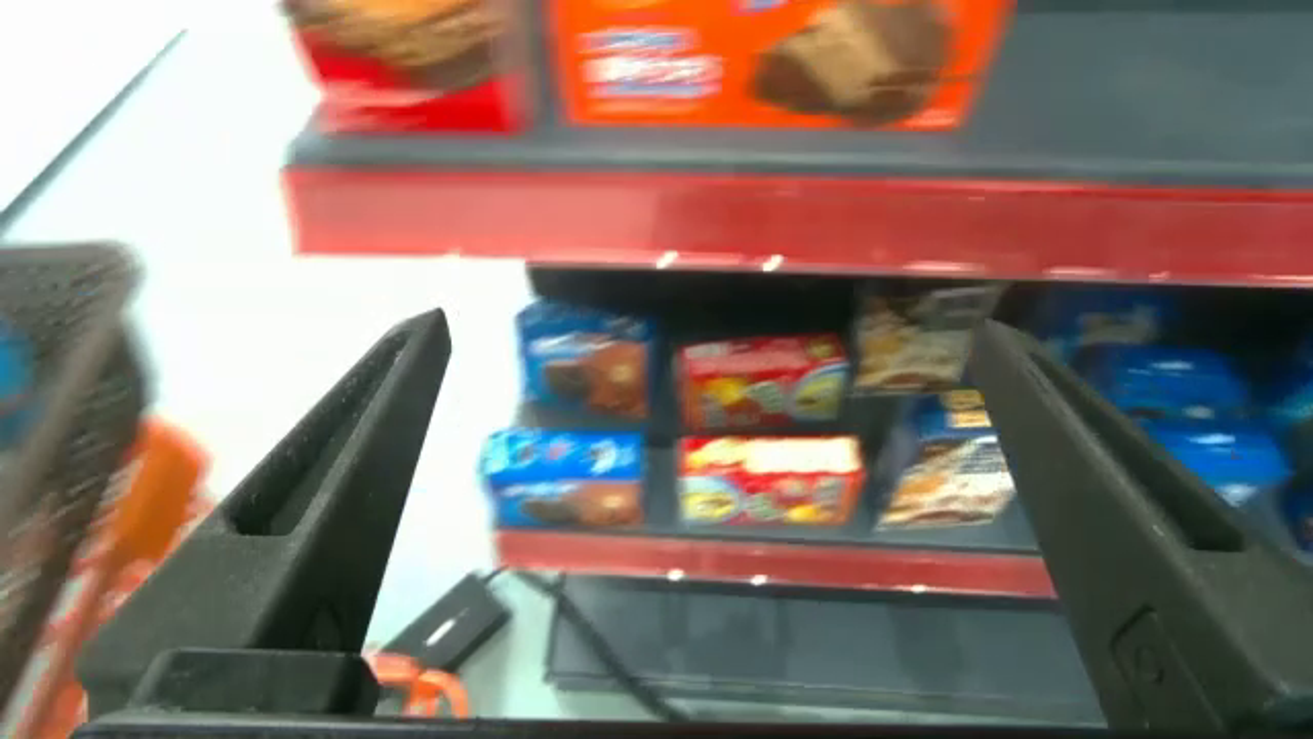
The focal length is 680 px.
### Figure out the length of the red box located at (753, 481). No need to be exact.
At full length, the red box located at (753, 481) measures close to 15 centimetres.

